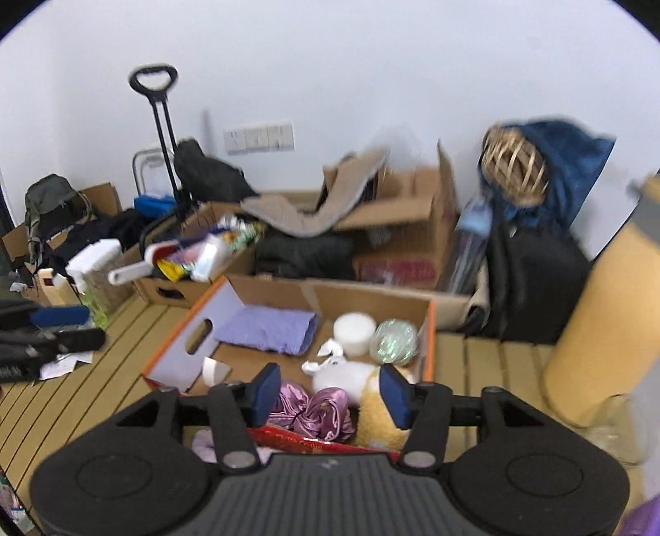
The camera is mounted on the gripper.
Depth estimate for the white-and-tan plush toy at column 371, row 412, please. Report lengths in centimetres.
Approximately 29.5 centimetres.

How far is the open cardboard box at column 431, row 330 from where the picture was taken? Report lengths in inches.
About 14.0 inches.

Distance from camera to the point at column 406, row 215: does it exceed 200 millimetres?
Yes.

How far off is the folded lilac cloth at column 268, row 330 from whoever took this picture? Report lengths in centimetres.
Depth: 43.0 centimetres.

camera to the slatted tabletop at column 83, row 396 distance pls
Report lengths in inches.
Estimated at 14.5 inches.

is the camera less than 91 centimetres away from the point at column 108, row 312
Yes.

